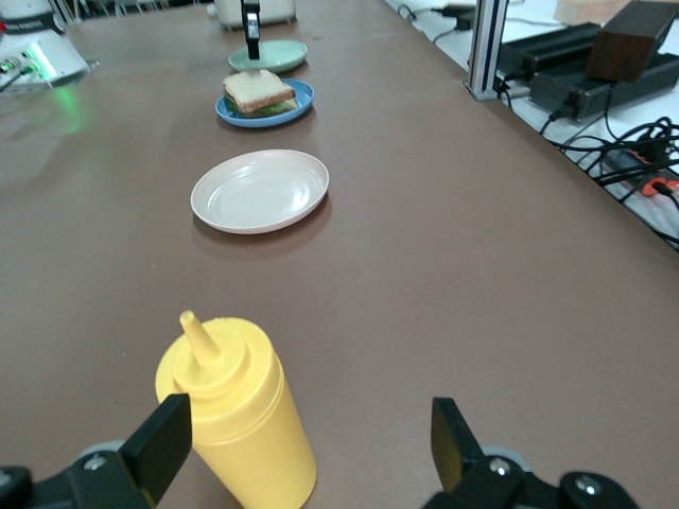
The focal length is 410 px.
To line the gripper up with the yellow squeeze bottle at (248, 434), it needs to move 0.036 m to the left.
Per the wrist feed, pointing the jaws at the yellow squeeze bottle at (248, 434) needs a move down.
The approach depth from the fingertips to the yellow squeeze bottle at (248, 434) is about 0.040 m.
